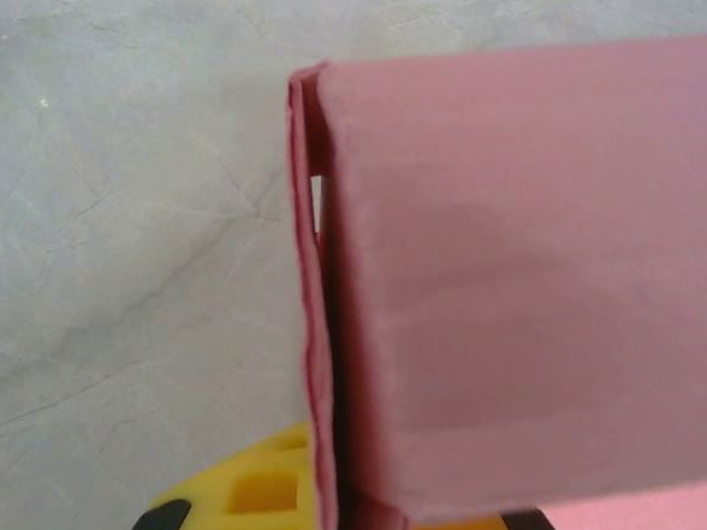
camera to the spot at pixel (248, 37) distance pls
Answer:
Its depth is about 18.2 cm.
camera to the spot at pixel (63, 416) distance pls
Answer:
Its depth is about 13.5 cm.
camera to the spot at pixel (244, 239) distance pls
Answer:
Its depth is about 15.7 cm.
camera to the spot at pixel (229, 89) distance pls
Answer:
Its depth is about 17.4 cm.
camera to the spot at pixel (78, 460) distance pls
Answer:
Its depth is about 13.2 cm.
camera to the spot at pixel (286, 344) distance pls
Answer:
Its depth is about 14.8 cm.
